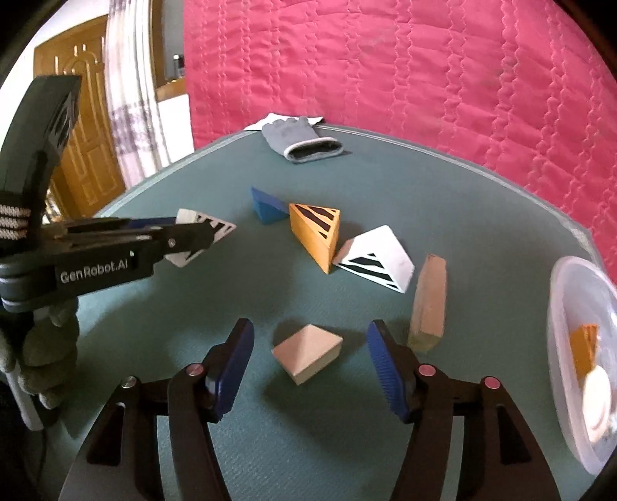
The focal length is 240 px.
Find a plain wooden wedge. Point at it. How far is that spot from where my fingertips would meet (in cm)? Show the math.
Where the fingertips would meet: at (311, 326), depth ≈ 12.9 cm
Plain wooden wedge: at (307, 353), depth ≈ 11.5 cm
Ahead = object depth − fingertip depth = 11.5 − 12.9 = -1.4 cm
Right of the fingertips ≈ -0.2 cm
Down from the fingertips ≈ 1.0 cm
Straight-line distance = √(ahead² + right² + down²) = √((-1.4)² + (-0.2)² + 1.0²) = 1.7 cm
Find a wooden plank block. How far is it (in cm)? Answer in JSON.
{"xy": [428, 305], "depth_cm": 11.8}
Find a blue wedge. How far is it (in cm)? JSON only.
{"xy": [266, 204], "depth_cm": 20.1}
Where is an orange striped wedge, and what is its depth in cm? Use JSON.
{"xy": [316, 231], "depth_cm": 15.7}
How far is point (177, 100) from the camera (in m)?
1.104
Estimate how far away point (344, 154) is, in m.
0.322
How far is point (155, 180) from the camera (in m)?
0.309
